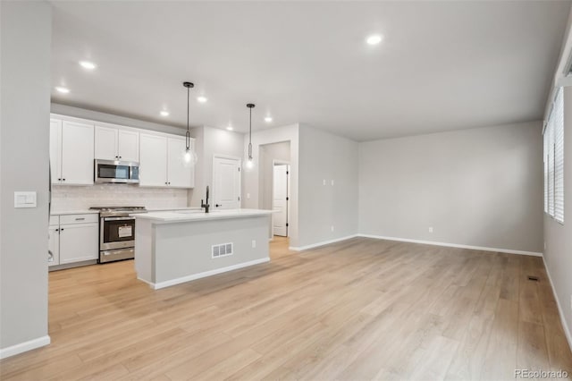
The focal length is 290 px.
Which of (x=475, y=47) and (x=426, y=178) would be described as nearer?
(x=475, y=47)

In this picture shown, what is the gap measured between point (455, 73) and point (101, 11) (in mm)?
3755

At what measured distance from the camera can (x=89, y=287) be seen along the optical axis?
366 centimetres

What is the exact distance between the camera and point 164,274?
3.65m

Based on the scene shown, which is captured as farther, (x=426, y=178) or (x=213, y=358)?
(x=426, y=178)

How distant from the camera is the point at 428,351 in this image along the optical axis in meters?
2.21

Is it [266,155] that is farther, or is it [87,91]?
[266,155]

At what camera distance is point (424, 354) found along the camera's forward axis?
216cm

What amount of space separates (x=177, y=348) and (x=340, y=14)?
2978mm

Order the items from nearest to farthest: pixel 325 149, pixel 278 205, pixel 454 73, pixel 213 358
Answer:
1. pixel 213 358
2. pixel 454 73
3. pixel 325 149
4. pixel 278 205

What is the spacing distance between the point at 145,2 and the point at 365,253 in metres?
5.20

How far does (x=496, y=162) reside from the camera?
19.6 ft

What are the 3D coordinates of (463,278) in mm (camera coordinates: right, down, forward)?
(2551, 1266, 4113)

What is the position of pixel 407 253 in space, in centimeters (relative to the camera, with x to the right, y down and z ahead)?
(244, 127, 576)

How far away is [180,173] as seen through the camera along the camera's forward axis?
6254 millimetres

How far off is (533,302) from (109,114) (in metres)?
7.02

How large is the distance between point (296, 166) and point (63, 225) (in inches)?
163

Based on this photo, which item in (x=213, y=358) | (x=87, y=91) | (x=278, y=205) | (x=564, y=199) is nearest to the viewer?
(x=213, y=358)

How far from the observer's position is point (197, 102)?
4.70 m

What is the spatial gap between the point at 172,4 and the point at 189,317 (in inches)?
108

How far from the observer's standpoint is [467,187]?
632 cm

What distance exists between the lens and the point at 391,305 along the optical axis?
10.2ft

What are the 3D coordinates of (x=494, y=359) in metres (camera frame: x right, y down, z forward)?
(1.54, 1.25, 2.11)
